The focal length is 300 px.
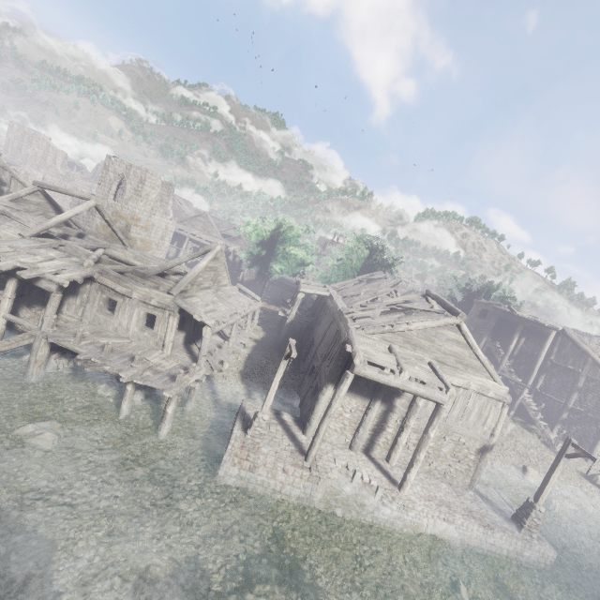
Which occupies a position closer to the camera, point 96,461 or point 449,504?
point 96,461

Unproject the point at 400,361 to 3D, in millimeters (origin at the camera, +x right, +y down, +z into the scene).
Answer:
(4601, 2803, 13695)

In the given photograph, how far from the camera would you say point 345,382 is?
42.4ft

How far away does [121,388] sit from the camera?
1557 centimetres

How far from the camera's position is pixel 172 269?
22719 millimetres

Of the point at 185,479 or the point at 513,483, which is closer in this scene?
the point at 185,479

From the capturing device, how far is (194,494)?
1152 centimetres

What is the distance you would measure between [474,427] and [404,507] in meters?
5.98

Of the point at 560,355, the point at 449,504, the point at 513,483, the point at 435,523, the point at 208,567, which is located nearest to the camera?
the point at 208,567

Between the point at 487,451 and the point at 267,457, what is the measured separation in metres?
12.0

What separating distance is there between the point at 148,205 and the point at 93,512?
29002mm

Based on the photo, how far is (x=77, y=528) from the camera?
909 centimetres

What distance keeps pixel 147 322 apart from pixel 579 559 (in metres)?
28.6

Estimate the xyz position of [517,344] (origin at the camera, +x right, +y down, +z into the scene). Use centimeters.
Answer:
(2080, 427, 2875)

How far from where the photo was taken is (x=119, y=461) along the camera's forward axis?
38.8 ft

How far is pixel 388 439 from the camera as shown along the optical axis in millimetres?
15828

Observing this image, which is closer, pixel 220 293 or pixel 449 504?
pixel 449 504

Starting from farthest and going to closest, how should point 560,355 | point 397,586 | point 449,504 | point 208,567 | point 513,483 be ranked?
point 560,355, point 513,483, point 449,504, point 397,586, point 208,567

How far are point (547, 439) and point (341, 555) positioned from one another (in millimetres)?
22328

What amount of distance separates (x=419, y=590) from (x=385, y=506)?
2.77m

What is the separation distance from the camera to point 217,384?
18.9 metres

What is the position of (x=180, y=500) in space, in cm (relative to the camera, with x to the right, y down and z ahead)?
(-443, 741, 1111)

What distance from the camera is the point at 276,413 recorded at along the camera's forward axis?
16.2 metres
